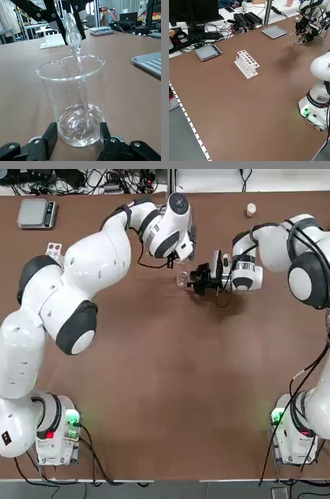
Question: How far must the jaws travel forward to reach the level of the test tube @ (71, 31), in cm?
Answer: 5.6

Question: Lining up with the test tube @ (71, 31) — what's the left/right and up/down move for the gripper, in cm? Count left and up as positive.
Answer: [1.4, 12.4]

